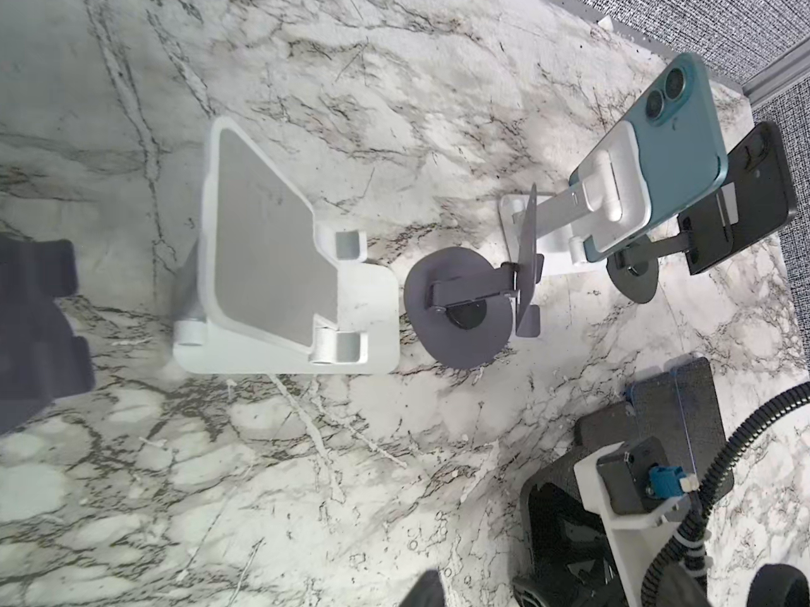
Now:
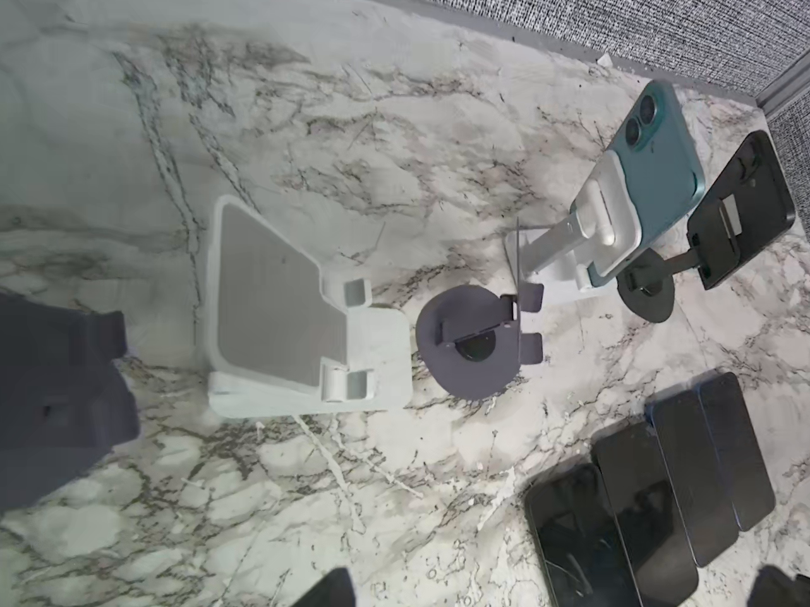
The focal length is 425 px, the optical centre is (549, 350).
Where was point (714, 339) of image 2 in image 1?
[691, 324]
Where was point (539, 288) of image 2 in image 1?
[540, 258]
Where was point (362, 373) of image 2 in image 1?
[355, 334]
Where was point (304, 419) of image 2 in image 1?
[281, 378]
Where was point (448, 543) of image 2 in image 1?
[431, 514]
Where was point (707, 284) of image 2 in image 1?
[694, 269]
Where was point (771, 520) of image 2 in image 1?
[729, 499]
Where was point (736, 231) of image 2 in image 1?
[732, 220]
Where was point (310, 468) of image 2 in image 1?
[287, 432]
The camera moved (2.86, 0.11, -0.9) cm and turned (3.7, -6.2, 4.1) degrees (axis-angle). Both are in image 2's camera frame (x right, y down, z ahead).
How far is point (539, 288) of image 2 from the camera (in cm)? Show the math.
Same point in image 1: (540, 258)
Lens distortion: small
Without the rotation = (540, 258) rotated by (-3.7, 6.2, -4.1) degrees = (580, 285)
Disparity in x = 580 − 539 = 41 px
Pixels from centre = 580 − 549 = 31 px
Depth = (focal length × move right − pixels from centre × move ahead) / disparity = (425 × 2.86 − 31 × (-0.9)) / 41 = (1215.5 − (-27.9)) / 41 = 1243.4 / 41 = 30.3 cm
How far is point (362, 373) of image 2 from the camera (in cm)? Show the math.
Same point in image 1: (355, 334)
Lens distortion: small
Without the rotation = (355, 334) rotated by (-3.7, 6.2, -4.1) degrees = (408, 373)
Disparity in x = 408 − 362 = 46 px
Pixels from centre = 408 − 549 = -141 px
Depth = (focal length × move right − pixels from centre × move ahead) / disparity = (425 × 2.86 − (-141) × (-0.9)) / 46 = (1215.5 − 126.9) / 46 = 1088.6 / 46 = 23.7 cm
